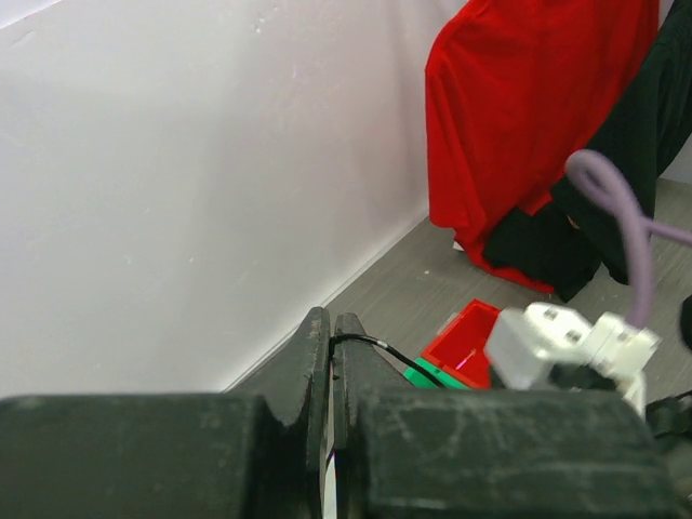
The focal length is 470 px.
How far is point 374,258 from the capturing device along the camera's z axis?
923 millimetres

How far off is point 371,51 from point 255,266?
0.407m

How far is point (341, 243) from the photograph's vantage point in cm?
88.3

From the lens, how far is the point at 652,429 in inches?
9.14

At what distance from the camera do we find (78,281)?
612 millimetres

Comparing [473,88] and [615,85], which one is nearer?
[473,88]

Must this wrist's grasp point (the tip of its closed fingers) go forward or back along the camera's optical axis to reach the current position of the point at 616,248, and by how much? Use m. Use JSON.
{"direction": "forward", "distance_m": 0.342}

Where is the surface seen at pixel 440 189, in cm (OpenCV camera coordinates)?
(13.3, -9.8, 66.3)

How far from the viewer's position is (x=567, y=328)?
0.206 meters

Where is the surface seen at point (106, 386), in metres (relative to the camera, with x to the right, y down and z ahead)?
(-0.356, 0.189, 0.683)

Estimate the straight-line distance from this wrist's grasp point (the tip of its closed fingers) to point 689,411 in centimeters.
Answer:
19.9

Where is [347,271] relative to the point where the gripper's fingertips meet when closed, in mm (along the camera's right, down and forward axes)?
(8, 6, 769)

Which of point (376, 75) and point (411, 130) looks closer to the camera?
point (376, 75)

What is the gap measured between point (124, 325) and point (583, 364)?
0.641m

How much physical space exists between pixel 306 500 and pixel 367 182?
83.1 centimetres

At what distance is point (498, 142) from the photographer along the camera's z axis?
67.6 centimetres

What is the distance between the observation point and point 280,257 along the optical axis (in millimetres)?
808

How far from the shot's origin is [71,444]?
32 millimetres

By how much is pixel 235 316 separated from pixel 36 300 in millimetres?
293

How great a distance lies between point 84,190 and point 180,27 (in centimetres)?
23.9

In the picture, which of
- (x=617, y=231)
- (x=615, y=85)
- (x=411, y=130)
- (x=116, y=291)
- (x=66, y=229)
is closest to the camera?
(x=617, y=231)

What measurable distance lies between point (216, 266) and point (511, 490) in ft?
2.415

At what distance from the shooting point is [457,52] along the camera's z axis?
1.857 feet

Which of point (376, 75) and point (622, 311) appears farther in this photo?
point (376, 75)

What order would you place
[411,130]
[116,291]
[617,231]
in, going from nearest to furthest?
1. [617,231]
2. [116,291]
3. [411,130]

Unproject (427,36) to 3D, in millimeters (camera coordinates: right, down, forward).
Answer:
(147, -404, 846)

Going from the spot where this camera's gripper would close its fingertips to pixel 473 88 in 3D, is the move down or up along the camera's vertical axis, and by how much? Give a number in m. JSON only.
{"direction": "up", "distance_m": 0.239}
